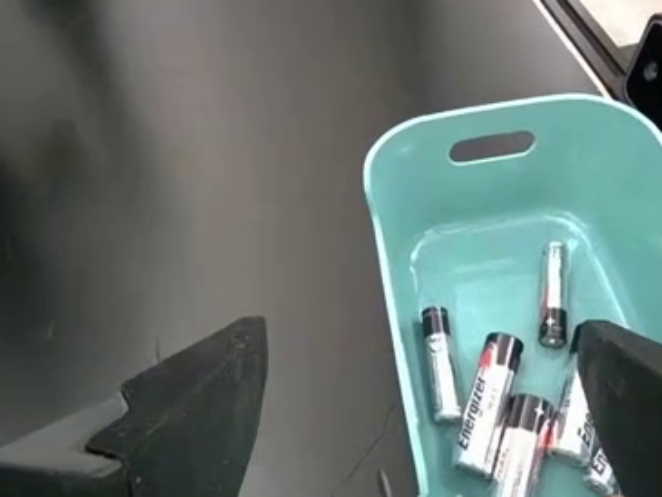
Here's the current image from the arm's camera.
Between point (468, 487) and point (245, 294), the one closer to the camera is point (468, 487).
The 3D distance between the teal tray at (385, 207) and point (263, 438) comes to 97 mm.
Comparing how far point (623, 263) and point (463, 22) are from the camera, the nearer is point (623, 263).
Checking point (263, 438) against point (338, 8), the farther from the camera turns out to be point (338, 8).
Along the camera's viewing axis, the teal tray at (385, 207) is 226 mm out.
